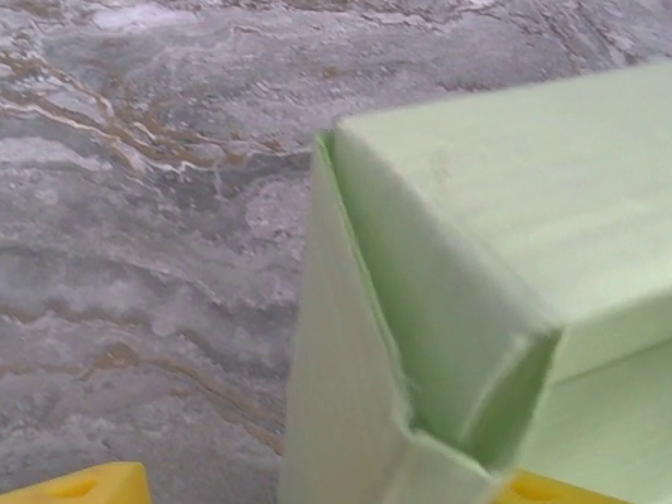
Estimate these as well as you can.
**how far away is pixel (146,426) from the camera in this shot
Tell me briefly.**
I'd estimate 0.139 metres.

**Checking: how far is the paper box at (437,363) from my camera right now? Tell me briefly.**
0.054 metres from the camera.

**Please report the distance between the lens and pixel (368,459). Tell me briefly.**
It's about 0.062 metres away.

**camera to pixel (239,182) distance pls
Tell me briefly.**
Close to 0.191 metres.

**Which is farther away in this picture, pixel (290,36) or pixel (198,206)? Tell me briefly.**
I'd go with pixel (290,36).

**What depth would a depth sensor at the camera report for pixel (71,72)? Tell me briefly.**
Its depth is about 0.200 metres.

